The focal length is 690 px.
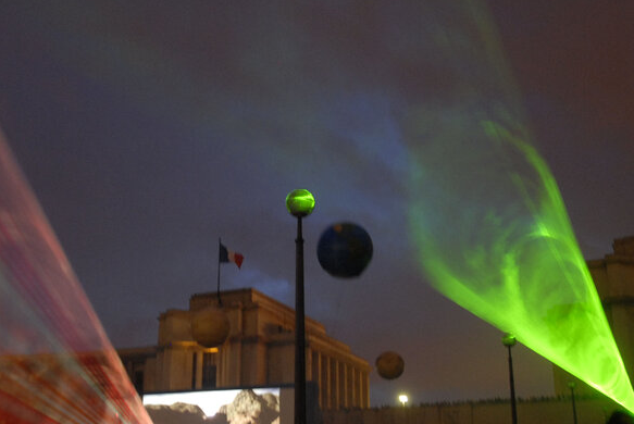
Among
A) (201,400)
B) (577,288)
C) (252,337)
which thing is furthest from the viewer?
(252,337)

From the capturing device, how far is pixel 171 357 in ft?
219

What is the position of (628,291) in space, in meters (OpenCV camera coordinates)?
(23.32, 6.15, 54.72)

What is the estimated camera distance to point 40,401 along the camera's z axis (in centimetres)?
4931

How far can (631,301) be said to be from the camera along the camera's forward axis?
179 feet

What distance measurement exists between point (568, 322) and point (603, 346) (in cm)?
298

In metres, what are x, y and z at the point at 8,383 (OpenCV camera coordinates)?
(-26.98, 14.92, 57.03)

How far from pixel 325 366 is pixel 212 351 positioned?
14.3 metres

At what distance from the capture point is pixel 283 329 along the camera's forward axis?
7122 cm

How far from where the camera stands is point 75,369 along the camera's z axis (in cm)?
5332

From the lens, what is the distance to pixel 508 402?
154 feet

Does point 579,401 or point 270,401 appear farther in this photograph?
point 579,401

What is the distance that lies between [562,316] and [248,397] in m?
30.9

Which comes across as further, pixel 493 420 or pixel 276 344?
pixel 276 344

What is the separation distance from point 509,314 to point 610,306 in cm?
742

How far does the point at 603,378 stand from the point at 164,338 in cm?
4007

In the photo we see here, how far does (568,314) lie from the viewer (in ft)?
178

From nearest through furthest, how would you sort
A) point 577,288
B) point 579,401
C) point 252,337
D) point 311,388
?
point 311,388
point 579,401
point 577,288
point 252,337

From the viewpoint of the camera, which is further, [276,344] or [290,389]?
[276,344]

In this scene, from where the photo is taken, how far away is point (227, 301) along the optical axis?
2734 inches

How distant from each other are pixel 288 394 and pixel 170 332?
39.4m

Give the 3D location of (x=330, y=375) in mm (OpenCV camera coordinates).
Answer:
(1416, 18481, 77382)

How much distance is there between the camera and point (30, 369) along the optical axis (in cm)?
5657
